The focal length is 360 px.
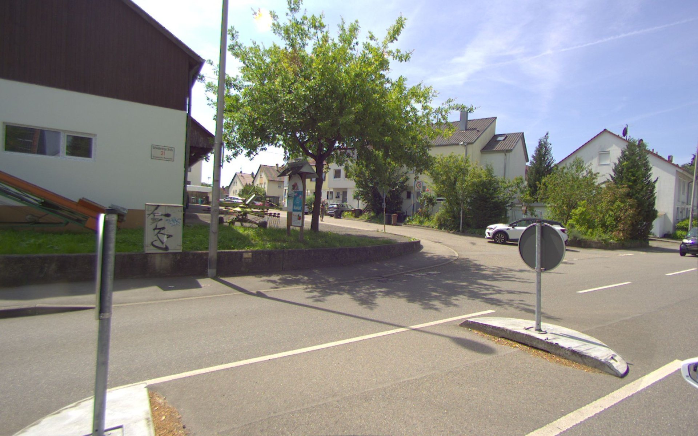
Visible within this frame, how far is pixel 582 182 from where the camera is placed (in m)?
24.2

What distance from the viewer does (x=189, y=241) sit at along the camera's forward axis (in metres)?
8.63

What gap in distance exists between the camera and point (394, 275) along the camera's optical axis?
9.54m

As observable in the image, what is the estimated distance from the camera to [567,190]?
24.3 meters

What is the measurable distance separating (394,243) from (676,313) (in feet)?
26.2

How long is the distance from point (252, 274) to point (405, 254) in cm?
620

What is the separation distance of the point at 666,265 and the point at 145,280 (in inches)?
650

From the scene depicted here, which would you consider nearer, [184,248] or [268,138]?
[184,248]

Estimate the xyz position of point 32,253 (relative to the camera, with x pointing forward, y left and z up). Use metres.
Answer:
(6.62, 5.90, -0.58)

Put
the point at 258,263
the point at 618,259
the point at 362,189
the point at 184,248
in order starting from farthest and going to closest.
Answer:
the point at 362,189 > the point at 618,259 > the point at 258,263 > the point at 184,248

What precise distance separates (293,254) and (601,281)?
312 inches

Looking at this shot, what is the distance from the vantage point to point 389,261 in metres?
11.3

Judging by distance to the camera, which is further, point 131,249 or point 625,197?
point 625,197

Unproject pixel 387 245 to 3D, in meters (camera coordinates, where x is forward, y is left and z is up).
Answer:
(12.58, -1.27, -0.82)

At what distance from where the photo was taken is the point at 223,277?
8.00 meters

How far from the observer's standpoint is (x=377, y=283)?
833cm

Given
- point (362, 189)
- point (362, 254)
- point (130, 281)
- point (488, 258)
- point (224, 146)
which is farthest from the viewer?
point (362, 189)

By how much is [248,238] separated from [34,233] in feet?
15.3

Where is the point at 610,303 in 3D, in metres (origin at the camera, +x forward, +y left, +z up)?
(6.64, -4.80, -1.49)

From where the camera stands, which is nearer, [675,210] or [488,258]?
[488,258]

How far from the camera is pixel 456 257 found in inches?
521

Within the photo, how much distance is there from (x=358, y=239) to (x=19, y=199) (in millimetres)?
8774

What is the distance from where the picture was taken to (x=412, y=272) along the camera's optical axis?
33.0 ft
